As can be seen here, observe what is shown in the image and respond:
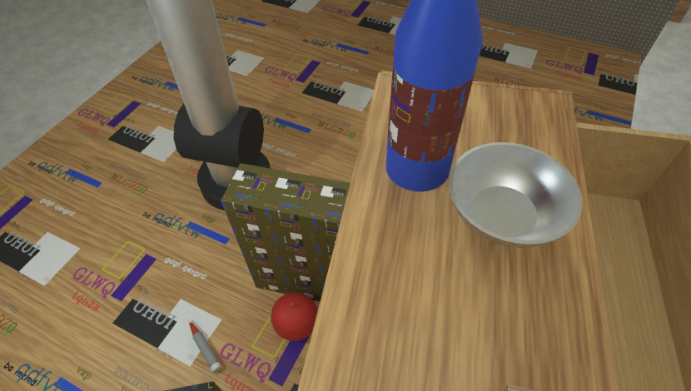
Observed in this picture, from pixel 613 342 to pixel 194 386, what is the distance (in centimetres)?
45.5

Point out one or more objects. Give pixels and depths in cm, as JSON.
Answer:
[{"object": "bowl", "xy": [514, 195], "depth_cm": 39.2}, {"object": "marker", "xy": [205, 348], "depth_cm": 59.6}, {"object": "box", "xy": [285, 226], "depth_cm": 50.2}]

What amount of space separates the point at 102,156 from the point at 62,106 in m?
1.284

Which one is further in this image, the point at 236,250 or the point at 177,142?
the point at 236,250

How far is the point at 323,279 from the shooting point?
58.5cm

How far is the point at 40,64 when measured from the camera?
2.029 m

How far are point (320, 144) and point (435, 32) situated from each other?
56.9 centimetres

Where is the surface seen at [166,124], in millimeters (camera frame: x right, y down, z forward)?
(-356, -141, 884)

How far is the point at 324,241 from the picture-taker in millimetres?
507

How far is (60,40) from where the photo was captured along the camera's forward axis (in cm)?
214.4

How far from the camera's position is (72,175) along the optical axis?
0.807 m

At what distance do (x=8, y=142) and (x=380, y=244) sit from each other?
1.920 metres

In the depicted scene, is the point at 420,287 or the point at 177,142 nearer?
the point at 420,287

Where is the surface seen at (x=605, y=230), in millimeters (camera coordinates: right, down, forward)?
(312, 42, 535)

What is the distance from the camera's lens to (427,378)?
11.95 inches

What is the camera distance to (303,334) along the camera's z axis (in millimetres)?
583

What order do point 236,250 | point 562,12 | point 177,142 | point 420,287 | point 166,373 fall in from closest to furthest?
point 420,287, point 166,373, point 177,142, point 236,250, point 562,12

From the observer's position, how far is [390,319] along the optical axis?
33.0cm
